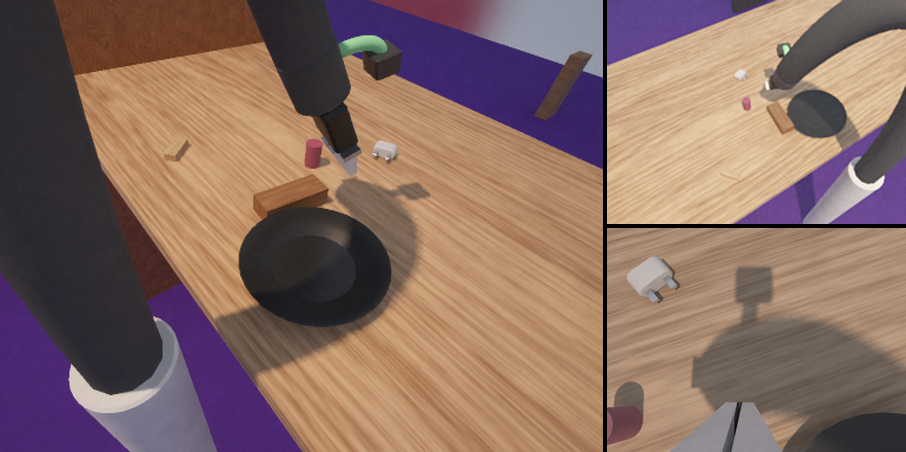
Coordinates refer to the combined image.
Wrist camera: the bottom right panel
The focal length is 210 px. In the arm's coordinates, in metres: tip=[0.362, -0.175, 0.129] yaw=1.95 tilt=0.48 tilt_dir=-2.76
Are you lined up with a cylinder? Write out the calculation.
Cylinder: pixel (613, 425)
Going straight down, the gripper lands at: (744, 407)
Offset right in the picture ≈ -0.087 m
Offset up in the picture ≈ -0.013 m
Picture right, in the arm's axes = (cos(yaw), sin(yaw)) = (cos(1.95), sin(1.95)) = (-0.370, 0.929)
Picture up, in the arm's axes = (-sin(yaw), cos(yaw)) = (-0.929, -0.370)
Move = offset right * picture right + offset up * picture up = -0.087 * (-0.370, 0.929) + (-0.013) * (-0.929, -0.370) = (0.044, -0.076) m
Target = tip + move = (0.362, -0.175) + (0.044, -0.076) = (0.406, -0.251) m
Distance to move = sqrt(0.044^2 + (-0.076)^2) = 0.088 m
Lined up (within 0.02 m)? 0.088 >= 0.02, so no
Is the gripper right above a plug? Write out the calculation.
Plug: pixel (650, 278)
Going straight down, the gripper lands at: (744, 407)
Offset right in the picture ≈ -0.091 m
Offset up in the picture ≈ 0.115 m
Picture right, in the arm's axes = (cos(yaw), sin(yaw)) = (cos(1.95), sin(1.95)) = (-0.370, 0.929)
Picture up, in the arm's axes = (-sin(yaw), cos(yaw)) = (-0.929, -0.370)
Move = offset right * picture right + offset up * picture up = -0.091 * (-0.370, 0.929) + 0.115 * (-0.929, -0.370) = (-0.073, -0.127) m
Target = tip + move = (0.362, -0.175) + (-0.073, -0.127) = (0.289, -0.302) m
Distance to move = sqrt((-0.073)^2 + (-0.127)^2) = 0.146 m
Lined up (within 0.02 m)? 0.146 >= 0.02, so no
